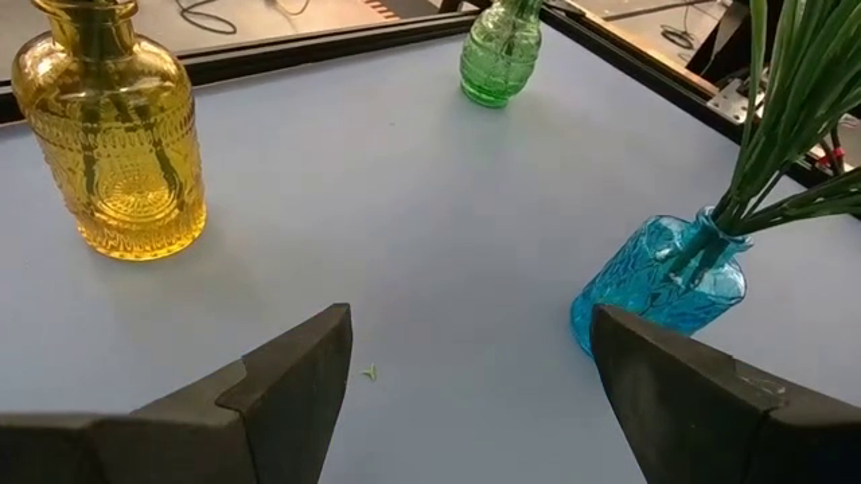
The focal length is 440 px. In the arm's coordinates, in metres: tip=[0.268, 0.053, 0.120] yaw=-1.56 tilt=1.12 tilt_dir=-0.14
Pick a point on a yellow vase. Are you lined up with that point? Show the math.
Yellow vase: at (116, 135)
Going straight down, the gripper lands at: (368, 471)
Offset right in the image ≈ -0.138 m
Offset up in the image ≈ 0.101 m
Image right, in the arm's axes = (cos(yaw), sin(yaw)) = (cos(-1.56), sin(-1.56)) = (0.011, -1.000)
Image up, in the arm's axes = (-sin(yaw), cos(yaw)) = (1.000, 0.011)
Move = offset right · image right + offset up · image up = -0.138 · (0.011, -1.000) + 0.101 · (1.000, 0.011) = (0.099, 0.139) m
New position = tip + move = (0.268, 0.053) + (0.099, 0.139) = (0.367, 0.192) m
Distance to move = √(0.099² + 0.139²) = 0.171 m
Lined up (within 0.02 m)? 0.171 ≥ 0.02, so no
